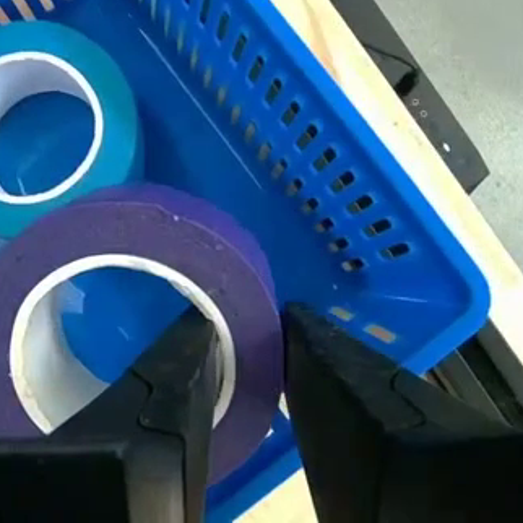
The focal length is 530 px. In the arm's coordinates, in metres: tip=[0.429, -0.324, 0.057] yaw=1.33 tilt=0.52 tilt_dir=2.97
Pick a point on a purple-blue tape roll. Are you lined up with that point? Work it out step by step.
Purple-blue tape roll: at (140, 223)
Where the gripper would land: (253, 320)
Offset right in the image ≈ -0.021 m
Offset up in the image ≈ 0.017 m
Image right, in the arm's axes = (cos(yaw), sin(yaw)) = (cos(1.33), sin(1.33)) = (0.238, 0.971)
Image up, in the arm's axes = (-sin(yaw), cos(yaw)) = (-0.971, 0.238)
Move = offset right × image right + offset up × image up = -0.021 × (0.238, 0.971) + 0.017 × (-0.971, 0.238) = (-0.022, -0.016) m
New position = tip + move = (0.429, -0.324) + (-0.022, -0.016) = (0.407, -0.340) m
Length of the move = √((-0.022)² + (-0.016)²) = 0.027 m
Lined up (within 0.02 m)? 0.027 ≥ 0.02, so no
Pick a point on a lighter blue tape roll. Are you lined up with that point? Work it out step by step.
Lighter blue tape roll: at (28, 59)
Where the gripper would land: (253, 320)
Offset right in the image ≈ -0.060 m
Offset up in the image ≈ 0.071 m
Image right, in the arm's axes = (cos(yaw), sin(yaw)) = (cos(1.33), sin(1.33)) = (0.238, 0.971)
Image up, in the arm's axes = (-sin(yaw), cos(yaw)) = (-0.971, 0.238)
Move = offset right × image right + offset up × image up = -0.060 × (0.238, 0.971) + 0.071 × (-0.971, 0.238) = (-0.083, -0.041) m
New position = tip + move = (0.429, -0.324) + (-0.083, -0.041) = (0.346, -0.365) m
Length of the move = √((-0.083)² + (-0.041)²) = 0.093 m
Lined up (within 0.02 m)? 0.093 ≥ 0.02, so no
